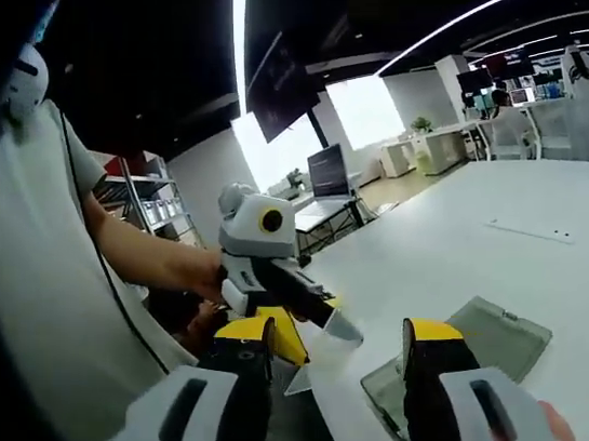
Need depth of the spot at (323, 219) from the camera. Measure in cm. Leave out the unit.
89.0
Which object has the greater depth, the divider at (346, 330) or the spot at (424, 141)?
spot at (424, 141)
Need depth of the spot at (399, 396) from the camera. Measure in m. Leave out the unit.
0.225
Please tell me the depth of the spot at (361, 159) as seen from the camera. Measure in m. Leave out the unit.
4.415
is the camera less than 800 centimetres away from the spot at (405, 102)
yep
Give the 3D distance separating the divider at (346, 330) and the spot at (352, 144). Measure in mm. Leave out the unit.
4649
